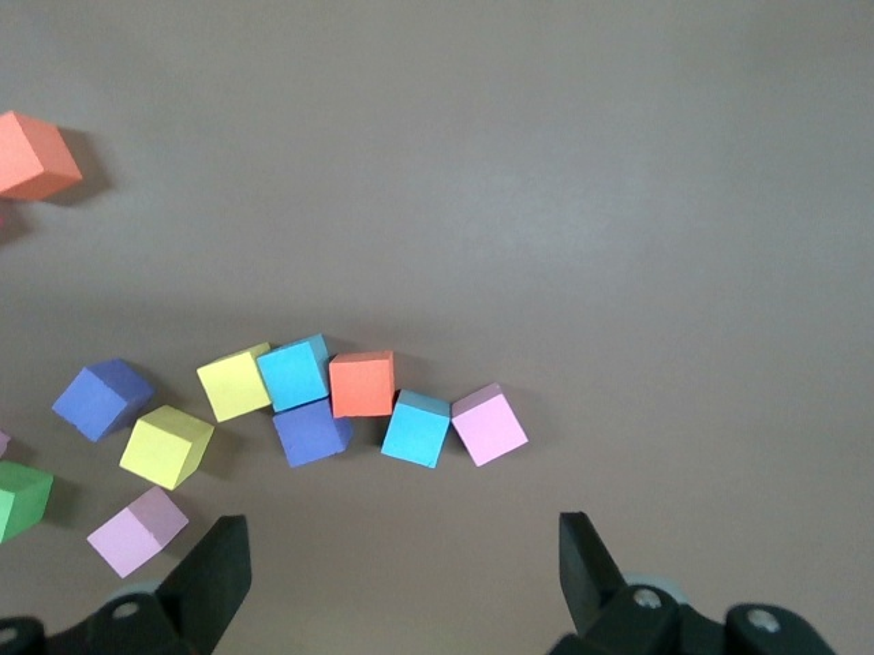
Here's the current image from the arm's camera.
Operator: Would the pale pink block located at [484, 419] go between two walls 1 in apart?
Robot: No.
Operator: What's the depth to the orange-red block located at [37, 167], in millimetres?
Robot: Approx. 518 mm.
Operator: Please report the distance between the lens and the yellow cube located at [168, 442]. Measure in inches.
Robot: Approx. 21.8 in.
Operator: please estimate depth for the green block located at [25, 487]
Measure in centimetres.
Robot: Approx. 57.6 cm.
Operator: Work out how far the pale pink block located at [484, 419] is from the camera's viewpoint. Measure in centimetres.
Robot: Approx. 54.8 cm.
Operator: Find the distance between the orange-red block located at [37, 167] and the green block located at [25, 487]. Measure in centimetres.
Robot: Approx. 34.5 cm.
